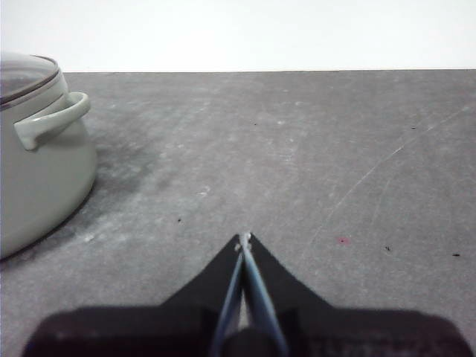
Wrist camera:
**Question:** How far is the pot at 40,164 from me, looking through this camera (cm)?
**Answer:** I'd say 29 cm.

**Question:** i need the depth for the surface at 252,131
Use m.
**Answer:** 0.50 m or so.

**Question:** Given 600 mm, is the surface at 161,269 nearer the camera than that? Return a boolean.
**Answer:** true

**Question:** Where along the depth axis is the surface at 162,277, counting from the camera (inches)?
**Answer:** Roughly 11 in from the viewpoint.

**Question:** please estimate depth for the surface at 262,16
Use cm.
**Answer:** 70 cm, roughly.

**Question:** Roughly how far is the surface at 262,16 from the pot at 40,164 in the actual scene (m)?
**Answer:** Straight line: 0.57 m.

